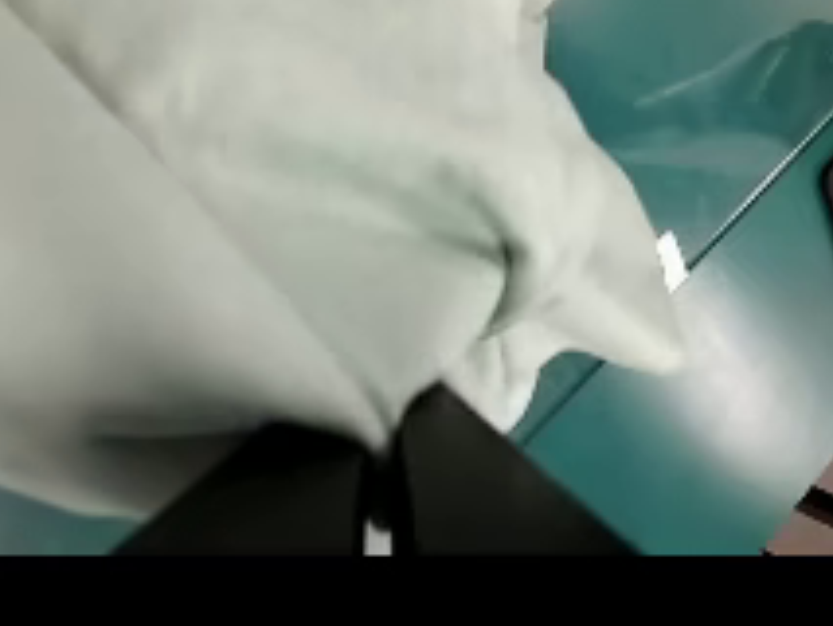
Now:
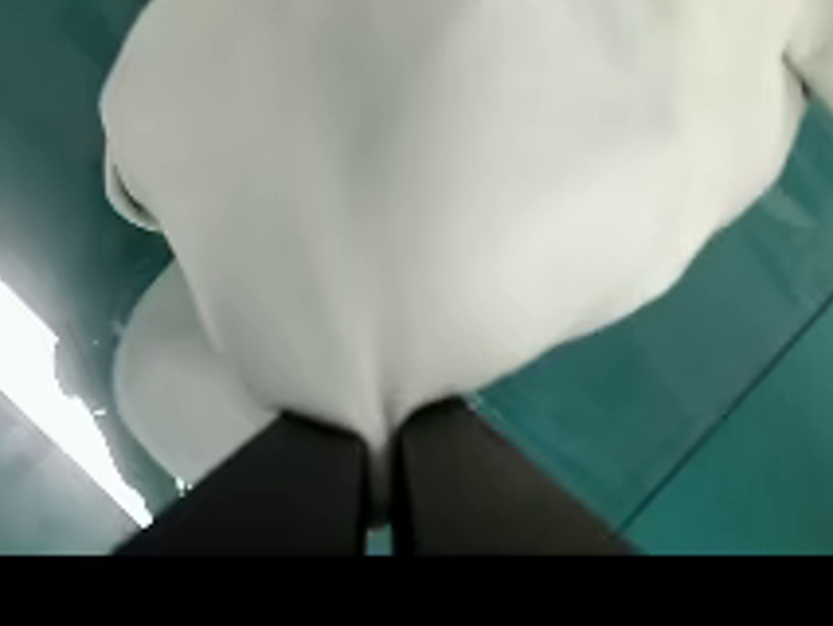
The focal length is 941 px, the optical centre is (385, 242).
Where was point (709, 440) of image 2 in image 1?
[540, 440]
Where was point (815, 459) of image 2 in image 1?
[635, 464]
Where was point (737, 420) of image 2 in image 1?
[570, 419]
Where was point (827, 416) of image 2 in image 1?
[652, 418]
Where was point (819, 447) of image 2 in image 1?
[640, 452]
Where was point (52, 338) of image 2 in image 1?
out of view
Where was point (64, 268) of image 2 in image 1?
out of view
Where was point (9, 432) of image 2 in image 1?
out of view
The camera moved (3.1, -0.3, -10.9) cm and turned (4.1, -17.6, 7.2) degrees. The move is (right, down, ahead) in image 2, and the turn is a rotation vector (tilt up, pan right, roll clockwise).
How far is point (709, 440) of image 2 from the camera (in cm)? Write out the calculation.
In image 1: (540, 440)
Lens distortion: small
Without the rotation = (540, 440) rotated by (-4.1, 17.6, -7.2) degrees = (902, 495)
Parallax in x = 902 - 709 = 193 px
Pixels from centre = 902 - 385 = 517 px
Depth = (focal length * move right - pixels from centre * move ahead) / parallax = (941 * 3.1 - 517 * (-10.9)) / 193 = (2917.1 - (-5635.3)) / 193 = 8552.4 / 193 = 44.3 cm
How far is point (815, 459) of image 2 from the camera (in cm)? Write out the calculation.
In image 1: (635, 464)
Lens distortion: small
Without the rotation = (635, 464) rotated by (-4.1, 17.6, -7.2) degrees = (1030, 517)
Parallax in x = 1030 - 815 = 215 px
Pixels from centre = 1030 - 385 = 645 px
Depth = (focal length * move right - pixels from centre * move ahead) / parallax = (941 * 3.1 - 645 * (-10.9)) / 215 = (2917.1 - (-7030.5)) / 215 = 9947.6 / 215 = 46.3 cm
